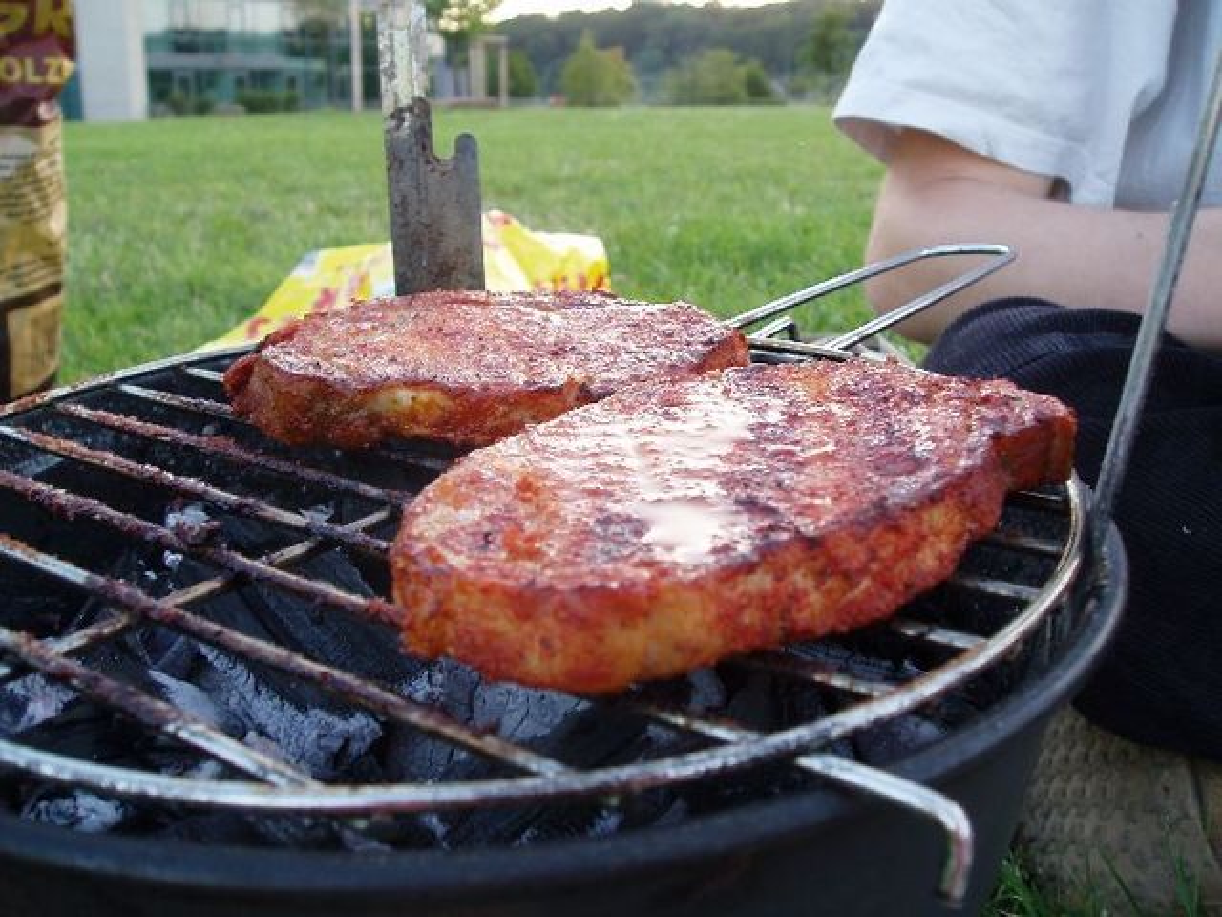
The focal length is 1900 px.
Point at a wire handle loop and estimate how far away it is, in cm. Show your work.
Position in the image: (867, 274)
Edges: (726, 323), (1012, 255)
Span in pixels = √((1012 - 726)² + (323 - 255)²) = 294 px
Physical span ≈ 10.7 cm
Distance = focal length × physical span / span in pixels = 1900 × 10.7 / 294 = 69.1 cm
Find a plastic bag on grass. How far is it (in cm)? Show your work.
Position in the image: (377, 272)
Edges: (201, 348), (602, 245)
Span in pixels = √((602 - 201)² + (348 - 245)²) = 414 px
Physical span ≈ 21.9 cm
Distance = focal length × physical span / span in pixels = 1900 × 21.9 / 414 = 100.5 cm
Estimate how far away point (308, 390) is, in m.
0.62
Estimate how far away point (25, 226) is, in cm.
87.3
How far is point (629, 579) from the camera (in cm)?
50.7
